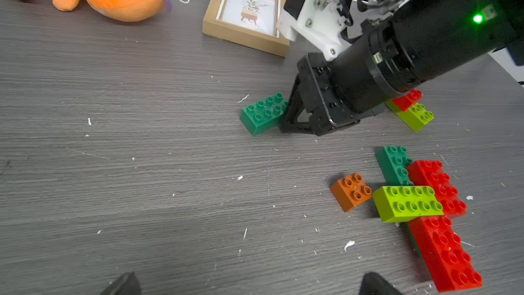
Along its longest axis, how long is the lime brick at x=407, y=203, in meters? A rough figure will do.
0.07 m.
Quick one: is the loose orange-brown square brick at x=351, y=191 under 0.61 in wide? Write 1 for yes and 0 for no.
0
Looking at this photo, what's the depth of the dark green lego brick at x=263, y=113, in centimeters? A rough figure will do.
29 cm.
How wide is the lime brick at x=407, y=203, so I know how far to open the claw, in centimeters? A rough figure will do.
4 cm.
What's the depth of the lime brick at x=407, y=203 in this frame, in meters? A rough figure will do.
0.24 m.
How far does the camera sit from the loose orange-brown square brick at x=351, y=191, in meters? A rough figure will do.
0.26 m.
